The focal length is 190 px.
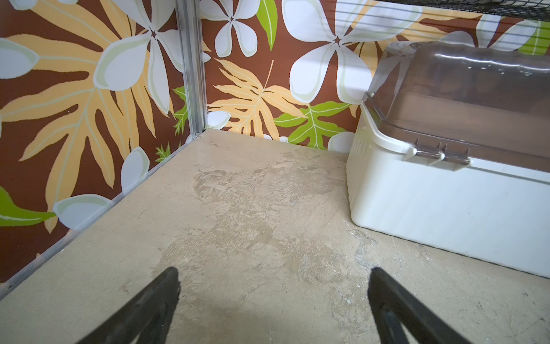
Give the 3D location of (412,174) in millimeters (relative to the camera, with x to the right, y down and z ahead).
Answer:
(155, 4, 216)

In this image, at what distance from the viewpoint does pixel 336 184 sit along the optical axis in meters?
0.370

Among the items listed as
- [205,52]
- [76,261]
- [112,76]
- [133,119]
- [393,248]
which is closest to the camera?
[76,261]

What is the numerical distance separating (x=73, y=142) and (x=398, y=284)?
0.376 metres

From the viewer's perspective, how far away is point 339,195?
34.3 cm

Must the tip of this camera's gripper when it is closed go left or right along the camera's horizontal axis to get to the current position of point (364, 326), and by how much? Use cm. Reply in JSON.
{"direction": "right", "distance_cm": 8.9}

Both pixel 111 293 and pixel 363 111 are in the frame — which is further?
pixel 363 111

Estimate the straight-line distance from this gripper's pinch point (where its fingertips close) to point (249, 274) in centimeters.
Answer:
13.6

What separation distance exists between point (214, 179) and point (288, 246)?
0.173 metres

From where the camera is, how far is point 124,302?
0.595ft

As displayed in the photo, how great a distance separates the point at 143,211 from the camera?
269 millimetres

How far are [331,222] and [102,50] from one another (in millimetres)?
405

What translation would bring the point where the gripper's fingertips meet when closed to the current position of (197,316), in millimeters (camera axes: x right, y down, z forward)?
(-70, 76, 85)

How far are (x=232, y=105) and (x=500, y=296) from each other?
562 millimetres

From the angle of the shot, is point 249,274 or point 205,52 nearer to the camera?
point 249,274

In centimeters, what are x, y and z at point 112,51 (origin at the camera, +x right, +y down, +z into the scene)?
(-24.2, -16.6, 28.8)

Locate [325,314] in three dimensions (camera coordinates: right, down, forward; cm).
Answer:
(5.1, 13.4, 19.2)

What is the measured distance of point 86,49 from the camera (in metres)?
0.255

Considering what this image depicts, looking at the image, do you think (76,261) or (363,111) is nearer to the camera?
(76,261)

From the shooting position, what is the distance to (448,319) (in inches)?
7.87

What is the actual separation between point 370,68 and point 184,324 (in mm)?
506

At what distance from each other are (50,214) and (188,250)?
0.191 meters

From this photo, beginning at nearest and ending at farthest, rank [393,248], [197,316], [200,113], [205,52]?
[197,316]
[393,248]
[205,52]
[200,113]

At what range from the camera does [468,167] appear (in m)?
0.197

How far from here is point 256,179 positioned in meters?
0.356

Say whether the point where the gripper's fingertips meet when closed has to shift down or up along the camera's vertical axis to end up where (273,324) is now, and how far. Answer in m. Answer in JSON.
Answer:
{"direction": "down", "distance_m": 0.084}

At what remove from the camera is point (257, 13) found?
0.408 meters
